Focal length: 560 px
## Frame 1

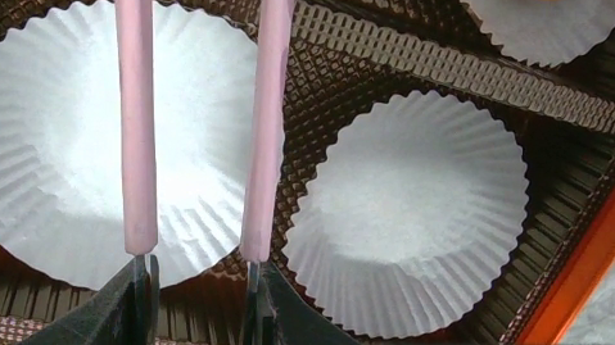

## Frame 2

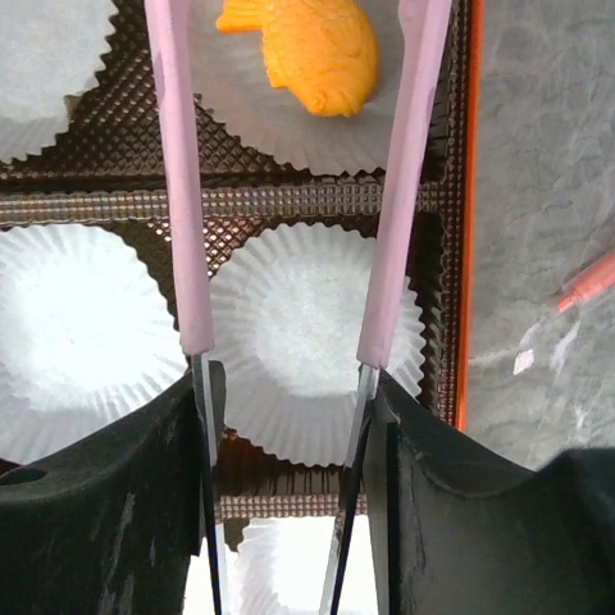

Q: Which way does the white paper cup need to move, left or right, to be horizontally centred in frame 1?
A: left
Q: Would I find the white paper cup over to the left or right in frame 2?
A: left
